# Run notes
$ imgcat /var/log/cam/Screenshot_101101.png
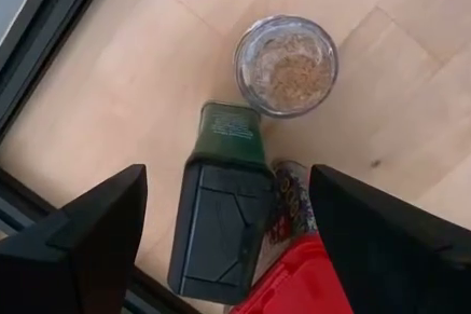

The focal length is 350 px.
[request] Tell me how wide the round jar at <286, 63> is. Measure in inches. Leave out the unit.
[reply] 1.5
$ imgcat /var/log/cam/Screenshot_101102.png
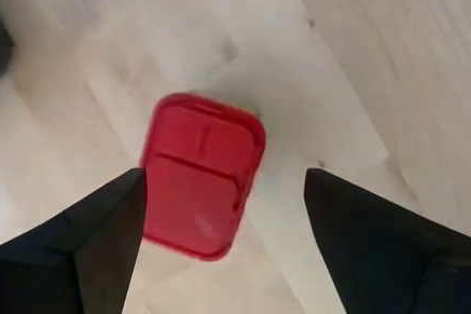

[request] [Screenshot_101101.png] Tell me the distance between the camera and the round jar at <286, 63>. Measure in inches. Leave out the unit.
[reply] 4.9
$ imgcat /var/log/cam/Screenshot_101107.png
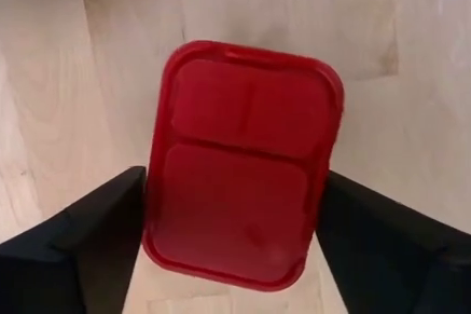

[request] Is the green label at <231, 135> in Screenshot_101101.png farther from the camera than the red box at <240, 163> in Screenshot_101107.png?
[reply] Yes
